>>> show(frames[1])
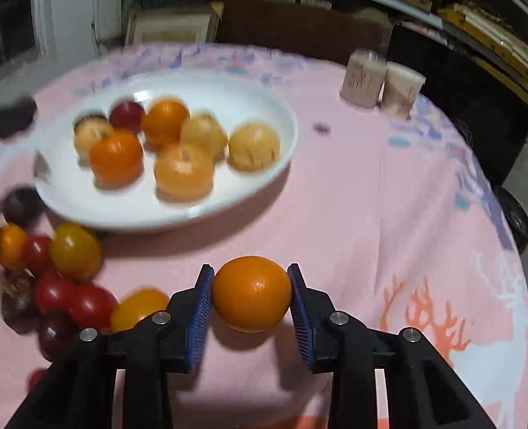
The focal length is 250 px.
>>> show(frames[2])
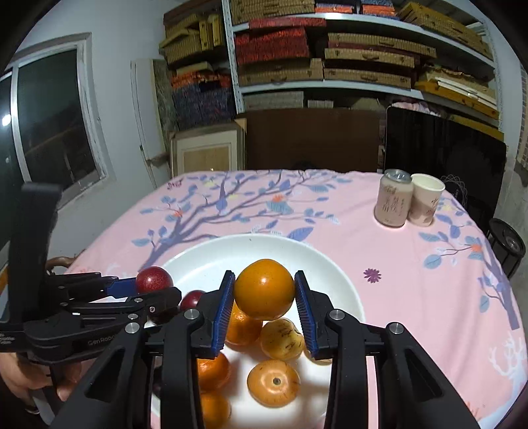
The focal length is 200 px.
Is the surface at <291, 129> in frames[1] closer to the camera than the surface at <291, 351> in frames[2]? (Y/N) N
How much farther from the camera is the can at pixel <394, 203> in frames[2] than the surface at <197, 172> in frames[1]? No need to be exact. 0.13 m
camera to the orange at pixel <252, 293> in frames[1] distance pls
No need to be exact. 0.10 m
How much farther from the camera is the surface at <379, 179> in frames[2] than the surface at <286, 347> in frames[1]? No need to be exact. 0.35 m
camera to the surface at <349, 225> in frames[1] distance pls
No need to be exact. 0.19 m
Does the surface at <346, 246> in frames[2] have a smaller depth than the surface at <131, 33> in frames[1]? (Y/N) Y
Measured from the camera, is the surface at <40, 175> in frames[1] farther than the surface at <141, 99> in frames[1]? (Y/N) N
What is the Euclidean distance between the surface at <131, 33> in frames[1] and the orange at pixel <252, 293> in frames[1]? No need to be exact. 1.71 m
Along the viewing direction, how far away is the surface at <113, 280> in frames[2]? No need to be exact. 0.15 m
